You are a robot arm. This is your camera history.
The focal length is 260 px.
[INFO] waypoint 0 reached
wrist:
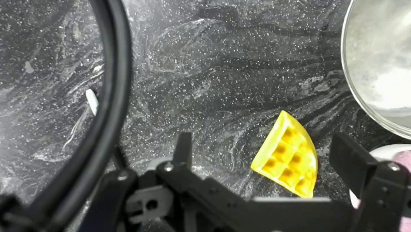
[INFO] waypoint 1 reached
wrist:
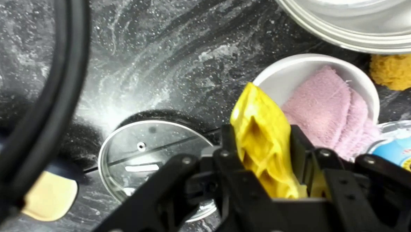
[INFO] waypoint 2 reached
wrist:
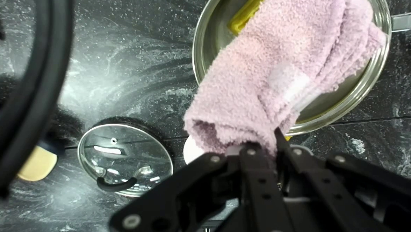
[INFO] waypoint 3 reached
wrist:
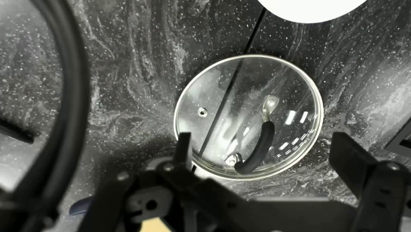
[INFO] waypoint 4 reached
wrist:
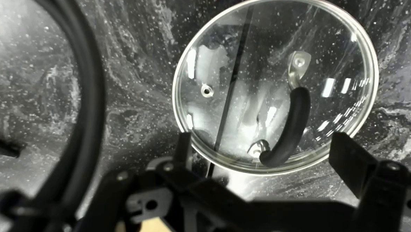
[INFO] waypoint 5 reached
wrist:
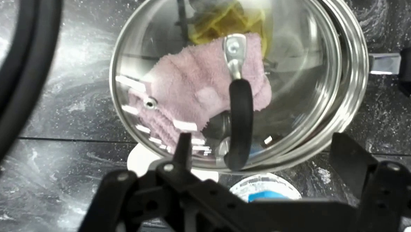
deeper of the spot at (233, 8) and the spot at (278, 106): spot at (278, 106)
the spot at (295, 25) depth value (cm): 24.6
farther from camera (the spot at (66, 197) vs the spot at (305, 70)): spot at (66, 197)
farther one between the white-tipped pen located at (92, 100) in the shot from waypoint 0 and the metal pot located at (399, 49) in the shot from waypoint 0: white-tipped pen
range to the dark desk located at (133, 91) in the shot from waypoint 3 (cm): 28.3
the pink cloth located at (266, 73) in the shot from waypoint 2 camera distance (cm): 14.9
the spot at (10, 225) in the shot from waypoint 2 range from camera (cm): 62.1
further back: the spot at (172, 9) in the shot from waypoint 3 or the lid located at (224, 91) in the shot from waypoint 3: lid located at (224, 91) in the shot from waypoint 3
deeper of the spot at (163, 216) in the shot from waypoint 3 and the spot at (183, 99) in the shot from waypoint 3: spot at (183, 99) in the shot from waypoint 3
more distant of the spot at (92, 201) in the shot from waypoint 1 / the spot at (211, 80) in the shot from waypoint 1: spot at (92, 201) in the shot from waypoint 1
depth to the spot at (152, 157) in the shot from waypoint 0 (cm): 36.5
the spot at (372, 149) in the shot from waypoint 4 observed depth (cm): 25.5
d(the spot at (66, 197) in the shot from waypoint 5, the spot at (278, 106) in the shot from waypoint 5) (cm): 42.5
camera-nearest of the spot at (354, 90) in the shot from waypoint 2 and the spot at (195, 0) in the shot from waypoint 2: spot at (354, 90) in the shot from waypoint 2
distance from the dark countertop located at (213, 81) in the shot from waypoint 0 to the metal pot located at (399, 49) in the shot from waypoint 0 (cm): 21.9
